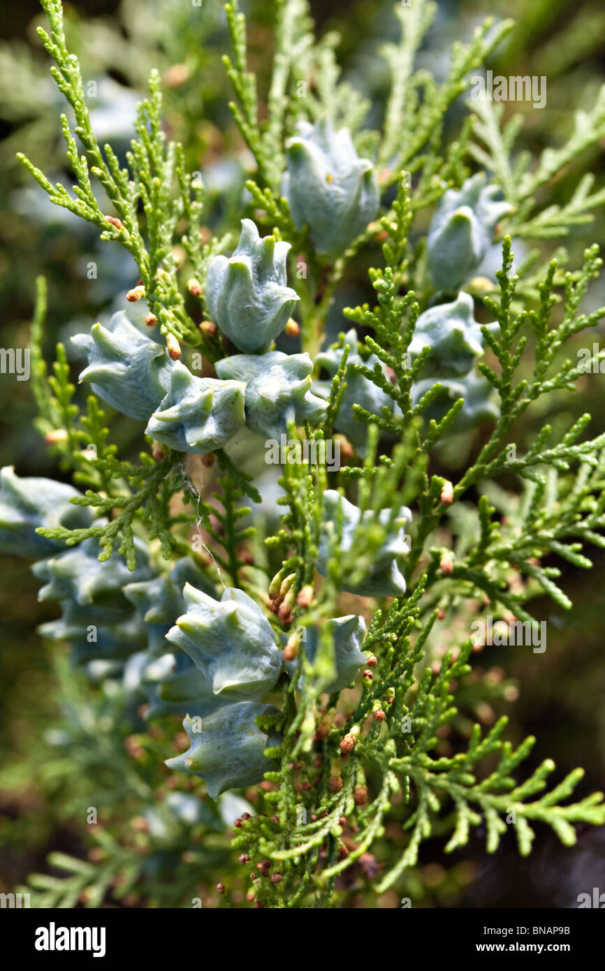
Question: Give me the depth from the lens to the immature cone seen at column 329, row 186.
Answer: 0.159 m

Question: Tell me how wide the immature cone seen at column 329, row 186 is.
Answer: 0.014 m

